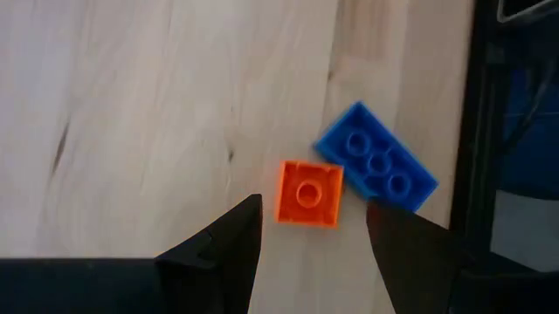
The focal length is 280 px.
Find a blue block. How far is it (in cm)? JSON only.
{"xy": [358, 145], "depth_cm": 15.1}
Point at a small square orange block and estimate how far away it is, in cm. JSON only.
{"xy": [309, 187], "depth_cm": 14.6}
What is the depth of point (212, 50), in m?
0.161
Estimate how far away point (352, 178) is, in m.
0.149
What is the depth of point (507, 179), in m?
0.180
